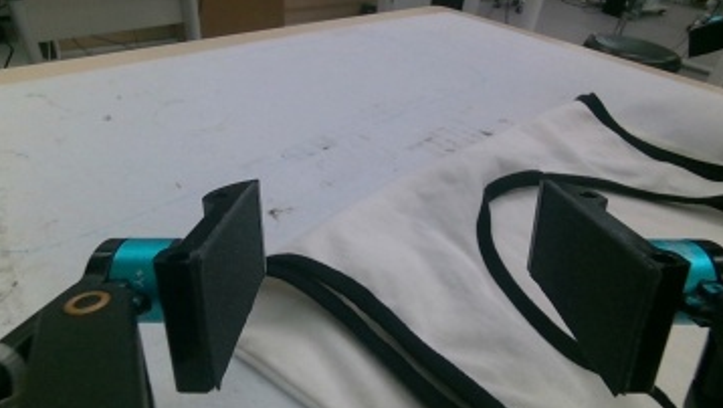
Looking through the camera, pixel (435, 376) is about 16 cm away.
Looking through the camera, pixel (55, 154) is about 25 cm away.
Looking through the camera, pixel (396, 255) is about 21 cm away.
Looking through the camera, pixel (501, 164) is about 30 cm away.
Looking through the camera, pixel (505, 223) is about 24 cm away.
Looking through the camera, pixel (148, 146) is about 27 cm away.
